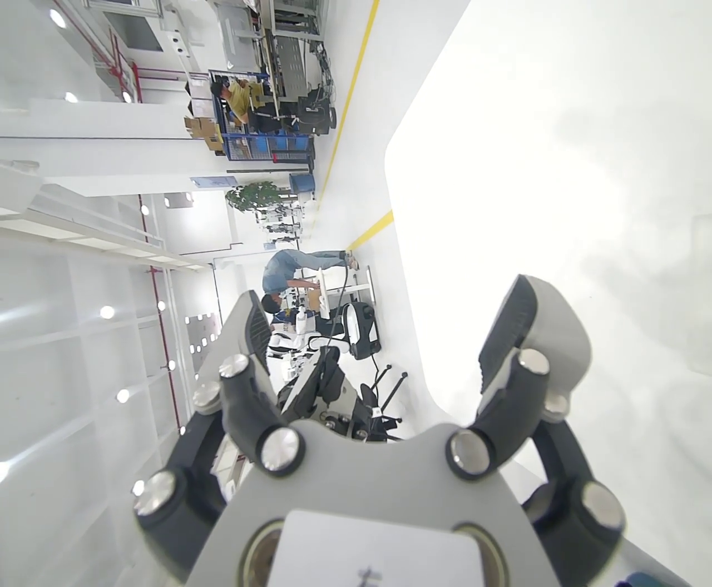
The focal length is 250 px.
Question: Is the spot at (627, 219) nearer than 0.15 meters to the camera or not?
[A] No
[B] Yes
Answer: [A] No

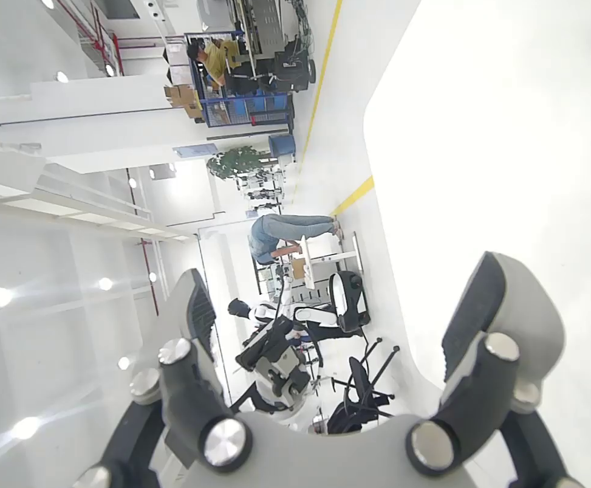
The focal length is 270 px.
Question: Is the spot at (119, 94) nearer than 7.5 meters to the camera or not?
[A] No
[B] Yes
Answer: [B] Yes

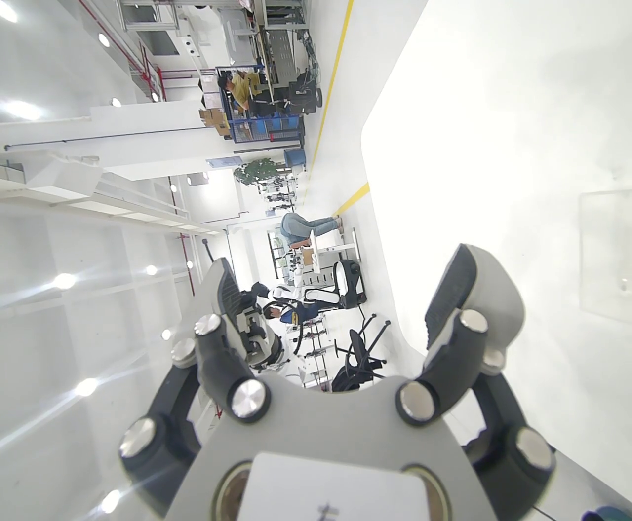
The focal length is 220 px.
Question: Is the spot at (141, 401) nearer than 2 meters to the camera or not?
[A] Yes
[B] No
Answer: [B] No

